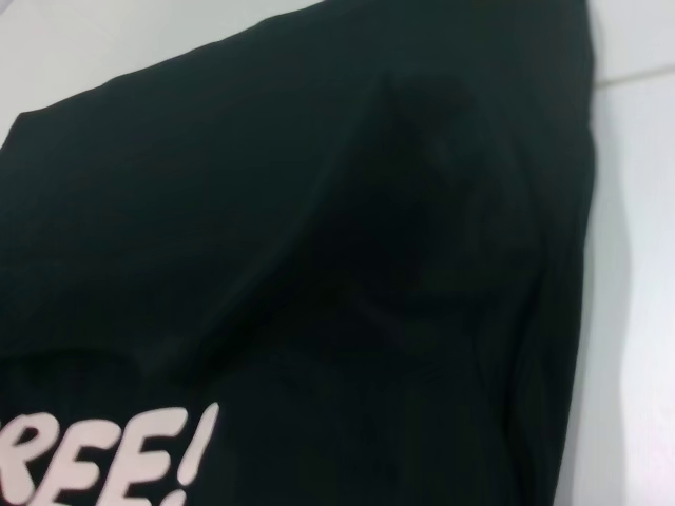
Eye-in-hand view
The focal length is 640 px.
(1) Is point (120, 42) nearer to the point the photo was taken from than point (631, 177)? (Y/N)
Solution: N
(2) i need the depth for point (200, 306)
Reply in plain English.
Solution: Somewhere near 335 millimetres.
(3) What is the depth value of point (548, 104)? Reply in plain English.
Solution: That's 330 millimetres.
